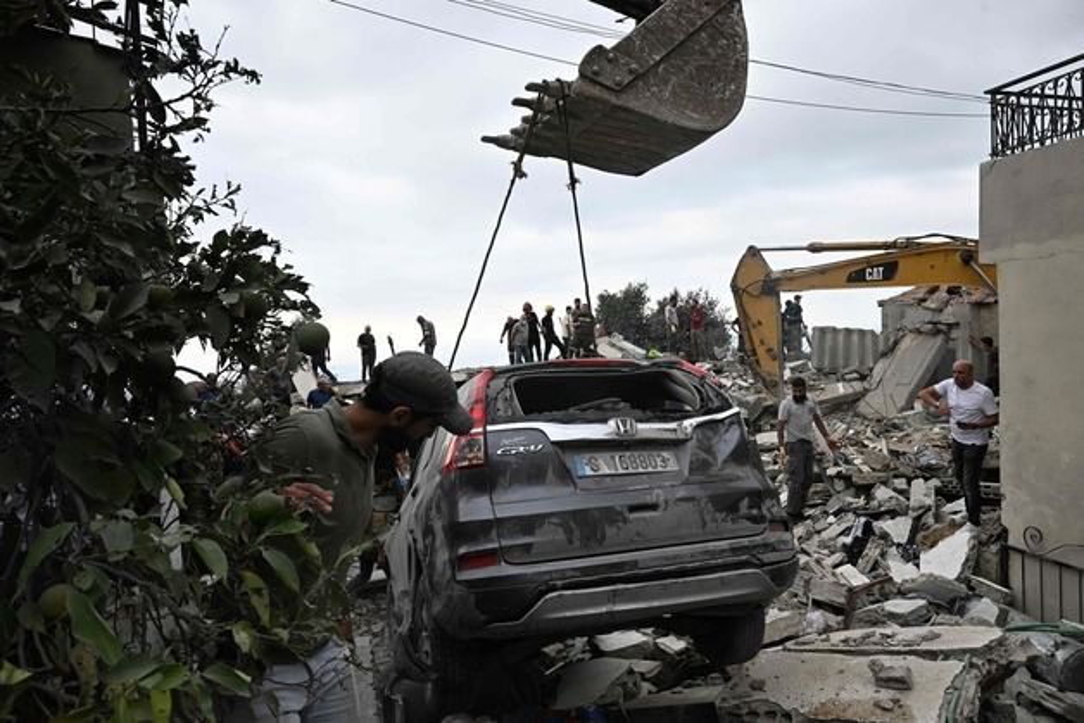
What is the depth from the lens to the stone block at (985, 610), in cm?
665.2
